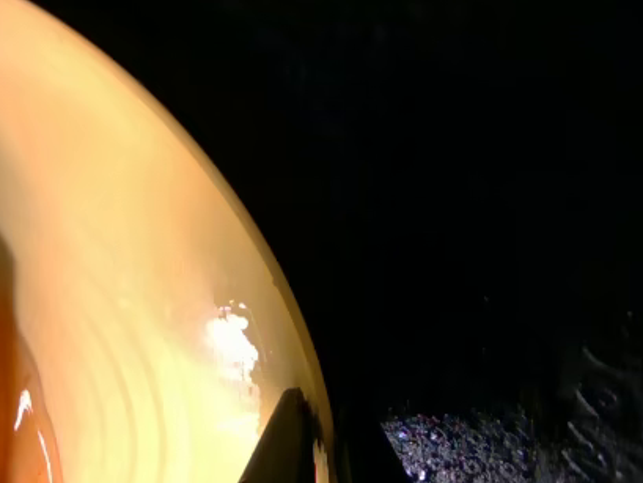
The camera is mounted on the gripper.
3D distance between the point at (124, 370) and the point at (246, 320):
30 mm
the point at (175, 376) z distance from camera:
100 mm
d(the point at (44, 435), the point at (175, 376)):
36 mm
the point at (14, 427) camera distance:
110 mm
the point at (124, 370) depth:
102 mm
Distance (the point at (44, 181), the point at (14, 427)):
56 mm
range to the point at (200, 444):
103 mm
